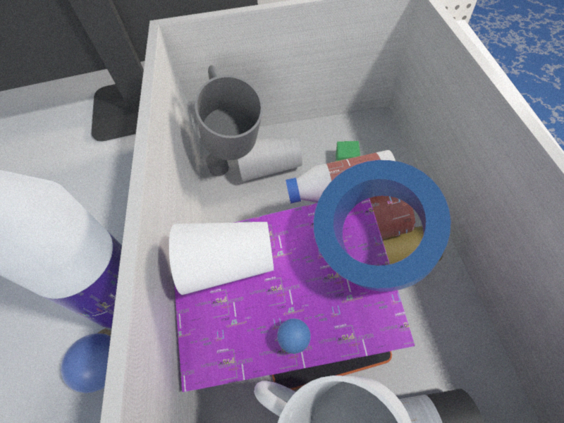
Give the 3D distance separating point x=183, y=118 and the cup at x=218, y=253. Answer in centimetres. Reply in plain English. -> The straight-line distance between point x=183, y=118 and the cup at x=218, y=253 is 32.3 centimeters.
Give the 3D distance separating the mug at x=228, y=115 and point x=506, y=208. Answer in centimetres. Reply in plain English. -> The straight-line distance between the mug at x=228, y=115 and point x=506, y=208 is 40.3 centimeters.
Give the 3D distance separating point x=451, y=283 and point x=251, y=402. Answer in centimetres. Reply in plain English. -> The straight-line distance between point x=451, y=283 and point x=251, y=402 is 30.7 centimeters.
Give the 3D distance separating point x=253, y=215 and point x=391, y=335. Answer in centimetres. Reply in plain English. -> The straight-line distance between point x=253, y=215 and point x=391, y=335 is 30.4 centimeters.
